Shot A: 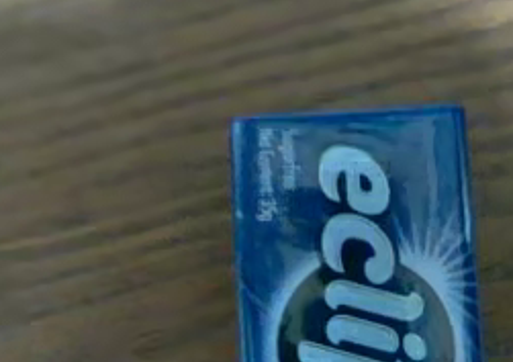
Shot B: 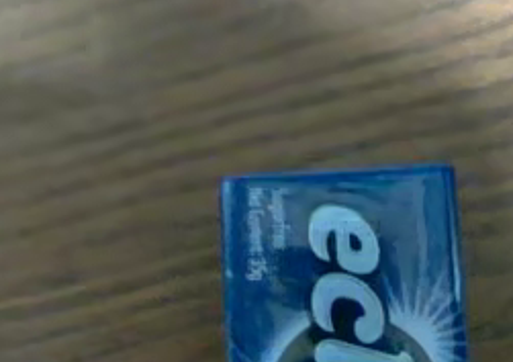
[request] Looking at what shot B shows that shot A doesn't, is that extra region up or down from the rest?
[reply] up
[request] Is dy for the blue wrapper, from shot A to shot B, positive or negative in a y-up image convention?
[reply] negative
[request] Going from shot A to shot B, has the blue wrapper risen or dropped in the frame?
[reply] dropped
